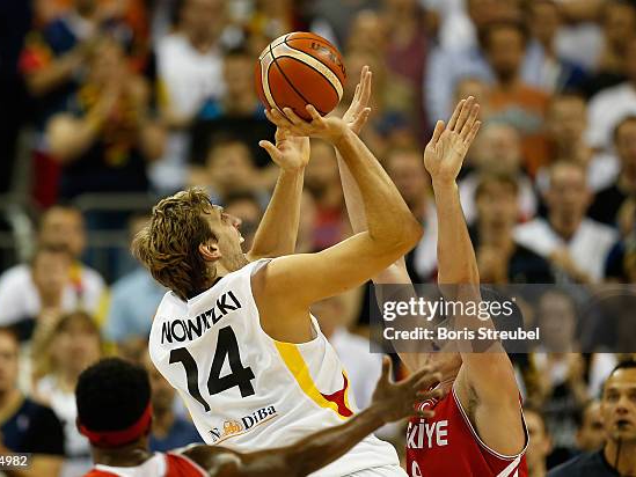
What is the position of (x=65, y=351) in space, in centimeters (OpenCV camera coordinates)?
(-214, 96, 2230)

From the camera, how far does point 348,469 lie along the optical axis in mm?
12993

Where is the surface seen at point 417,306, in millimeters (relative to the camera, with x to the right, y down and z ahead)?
(583, 397, 15440)

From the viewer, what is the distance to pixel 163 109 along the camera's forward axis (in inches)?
1156

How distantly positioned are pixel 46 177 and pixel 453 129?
16367mm

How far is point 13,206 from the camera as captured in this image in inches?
1107

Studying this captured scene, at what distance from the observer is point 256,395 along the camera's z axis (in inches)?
510

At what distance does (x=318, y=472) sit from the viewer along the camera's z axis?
13.1 metres

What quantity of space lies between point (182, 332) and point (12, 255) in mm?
15158

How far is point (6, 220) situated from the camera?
28.3 meters

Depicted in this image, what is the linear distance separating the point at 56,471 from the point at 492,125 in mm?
8007

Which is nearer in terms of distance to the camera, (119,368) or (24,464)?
(119,368)

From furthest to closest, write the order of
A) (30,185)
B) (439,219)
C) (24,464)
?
(30,185) → (24,464) → (439,219)

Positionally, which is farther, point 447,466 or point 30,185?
point 30,185

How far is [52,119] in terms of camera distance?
29159 millimetres

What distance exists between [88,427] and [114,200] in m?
16.5

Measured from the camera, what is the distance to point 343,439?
37.7 feet

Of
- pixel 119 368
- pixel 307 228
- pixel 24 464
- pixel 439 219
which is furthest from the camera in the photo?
pixel 307 228

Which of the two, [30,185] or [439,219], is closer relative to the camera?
[439,219]

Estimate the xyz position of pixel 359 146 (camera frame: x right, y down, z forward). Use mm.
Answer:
(200, -441, 12626)

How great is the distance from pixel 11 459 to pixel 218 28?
13.8 m

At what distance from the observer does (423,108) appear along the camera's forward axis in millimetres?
29740

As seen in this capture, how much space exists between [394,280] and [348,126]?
9.67 ft
